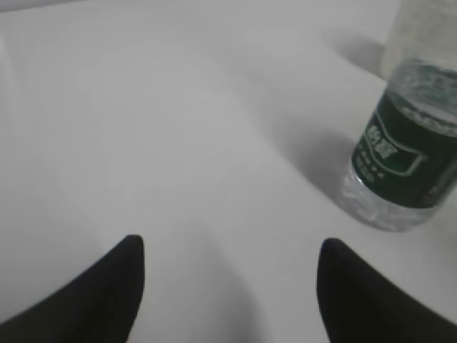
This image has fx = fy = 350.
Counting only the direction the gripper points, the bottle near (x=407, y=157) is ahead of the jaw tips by 0.062m.
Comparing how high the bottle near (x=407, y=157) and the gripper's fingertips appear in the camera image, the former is higher.
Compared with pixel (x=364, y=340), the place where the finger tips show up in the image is higher.
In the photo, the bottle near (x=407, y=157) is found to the right of the gripper.
